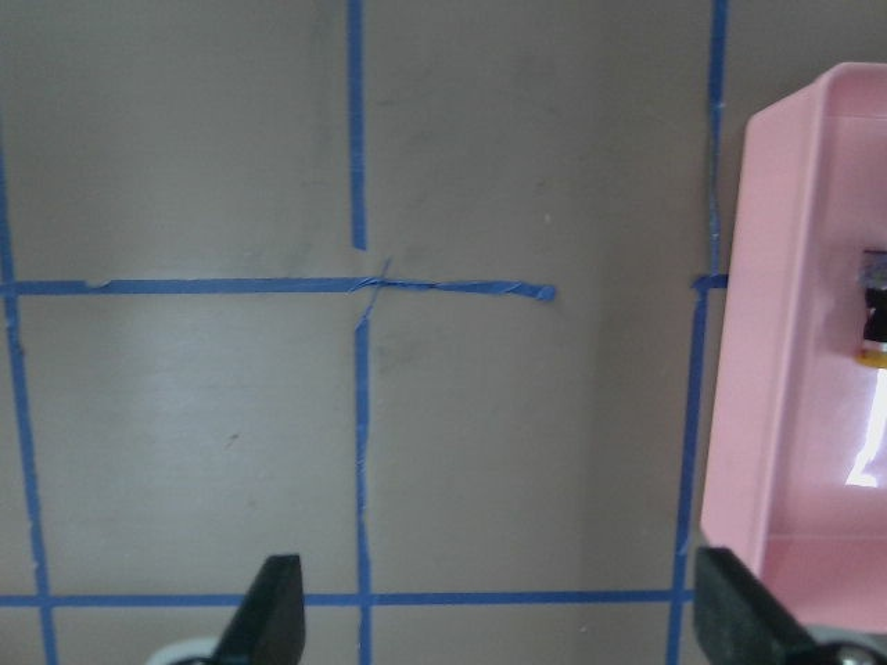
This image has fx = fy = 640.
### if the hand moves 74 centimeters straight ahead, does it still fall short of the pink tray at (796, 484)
no

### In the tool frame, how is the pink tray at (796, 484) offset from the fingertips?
240 millimeters right, 83 millimeters down, 303 millimeters forward

